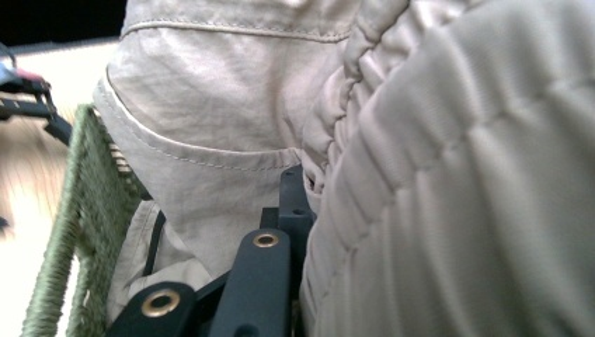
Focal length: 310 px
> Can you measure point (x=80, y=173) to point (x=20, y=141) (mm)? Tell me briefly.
About 190 mm.
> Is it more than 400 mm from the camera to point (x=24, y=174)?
no
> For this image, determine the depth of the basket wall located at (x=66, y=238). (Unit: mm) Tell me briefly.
156 mm from the camera.
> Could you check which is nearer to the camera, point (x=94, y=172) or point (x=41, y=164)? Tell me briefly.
Looks like point (x=94, y=172).
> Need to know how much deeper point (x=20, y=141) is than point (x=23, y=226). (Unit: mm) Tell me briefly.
48 mm farther.
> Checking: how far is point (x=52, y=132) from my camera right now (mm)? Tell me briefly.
289 mm.
